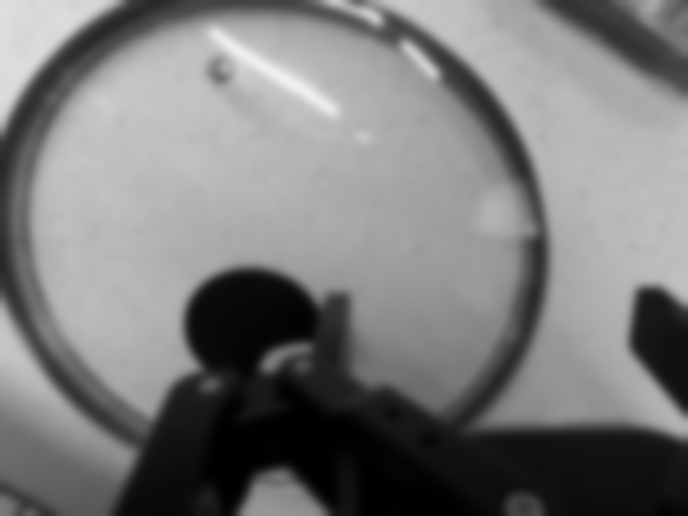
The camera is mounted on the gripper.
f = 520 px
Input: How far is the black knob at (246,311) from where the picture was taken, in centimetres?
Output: 22.0 cm
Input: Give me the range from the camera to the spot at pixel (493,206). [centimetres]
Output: 26.4 cm
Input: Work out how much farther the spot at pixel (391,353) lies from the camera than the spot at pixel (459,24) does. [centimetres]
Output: 6.8 cm
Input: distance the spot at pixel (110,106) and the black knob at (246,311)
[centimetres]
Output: 12.4 cm
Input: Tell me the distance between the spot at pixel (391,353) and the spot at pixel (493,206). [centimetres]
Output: 10.2 cm
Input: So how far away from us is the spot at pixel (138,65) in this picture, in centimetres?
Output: 25.1 cm
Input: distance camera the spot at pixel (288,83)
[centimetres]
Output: 24.9 cm
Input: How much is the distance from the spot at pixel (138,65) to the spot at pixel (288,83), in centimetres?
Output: 6.9 cm
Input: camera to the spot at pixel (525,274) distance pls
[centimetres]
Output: 27.7 cm
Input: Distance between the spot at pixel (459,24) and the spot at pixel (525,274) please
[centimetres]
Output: 13.2 cm
